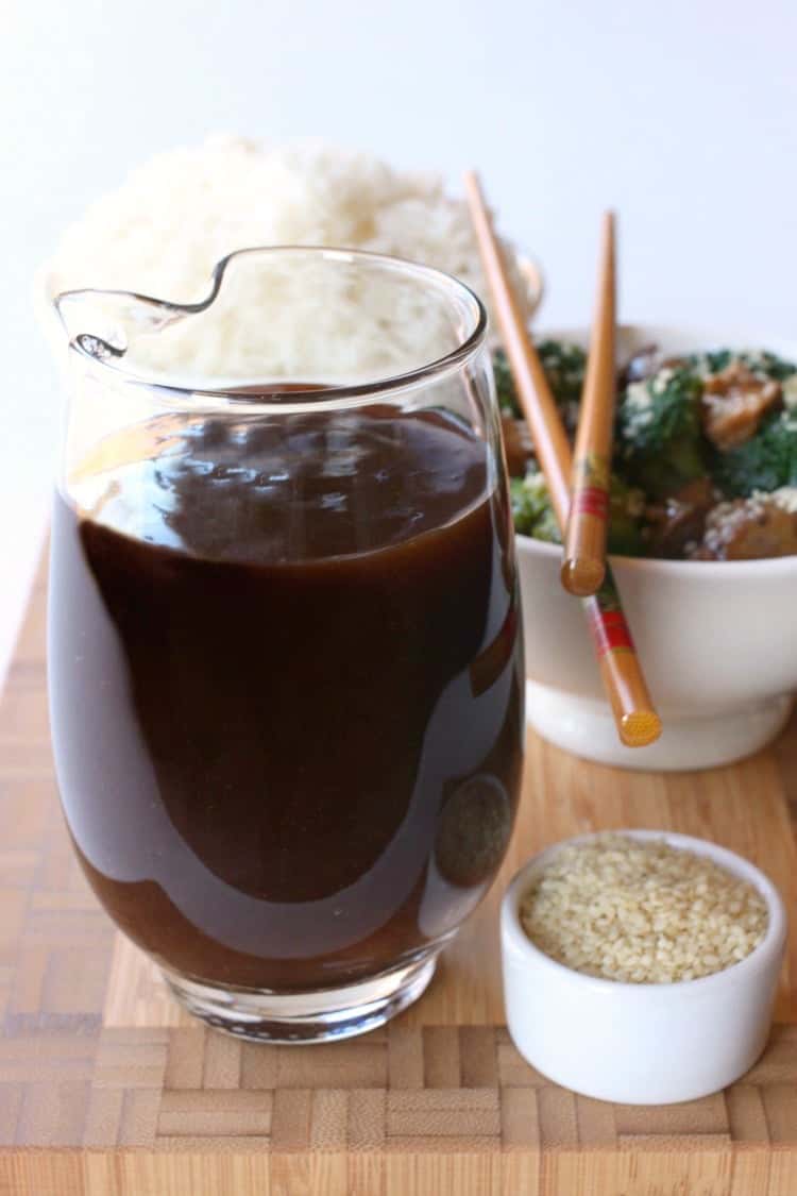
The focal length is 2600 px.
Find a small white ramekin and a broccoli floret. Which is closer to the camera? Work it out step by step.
Small white ramekin: at (640, 1014), depth ≈ 54.6 cm
Broccoli floret: at (546, 523), depth ≈ 63.7 cm
Compare the depths: 54.6 < 63.7
Answer: small white ramekin
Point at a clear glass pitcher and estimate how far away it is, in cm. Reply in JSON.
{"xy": [288, 632], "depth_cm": 51.7}
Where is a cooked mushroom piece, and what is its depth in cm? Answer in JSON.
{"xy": [736, 404], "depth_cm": 67.5}
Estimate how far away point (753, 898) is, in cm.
57.4
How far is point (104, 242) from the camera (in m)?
0.745
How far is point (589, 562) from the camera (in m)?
0.571
